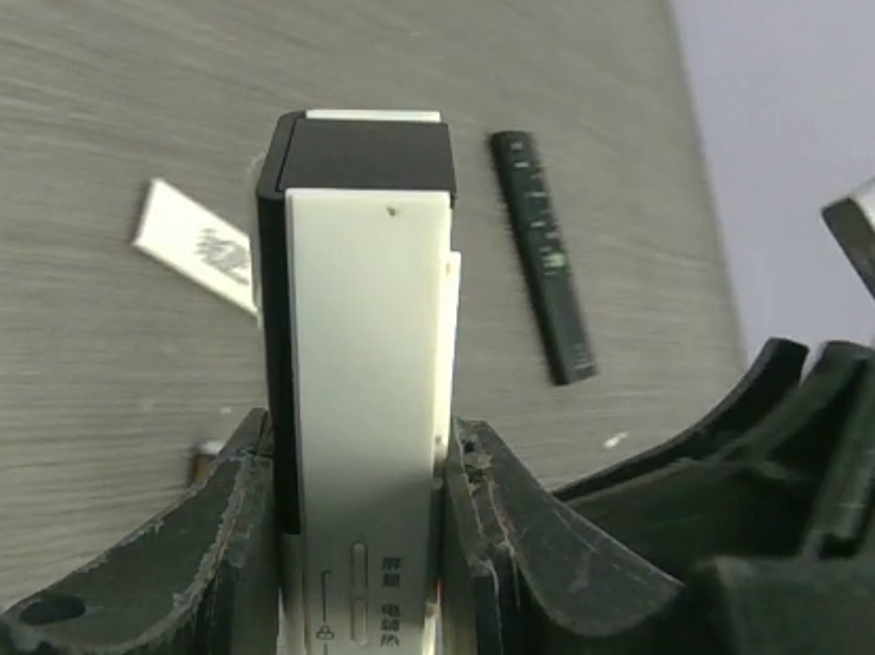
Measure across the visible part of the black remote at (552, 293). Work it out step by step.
True span ~ 15.0 cm
Edge pixels: (510, 132), (576, 381)
Span in the image = sqrt((576 - 510)**2 + (381 - 132)**2) = 258 px
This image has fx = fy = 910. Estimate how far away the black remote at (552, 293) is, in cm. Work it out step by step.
Distance from the camera = focal length * true span / span in the image = 910 * 15.0 / 258 = 52.9 cm
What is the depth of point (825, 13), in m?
0.81
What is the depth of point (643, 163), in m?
0.71
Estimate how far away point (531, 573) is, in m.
0.08
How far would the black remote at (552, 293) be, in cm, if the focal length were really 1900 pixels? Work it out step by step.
Distance from the camera = focal length * true span / span in the image = 1900 * 15.0 / 258 = 110.5 cm
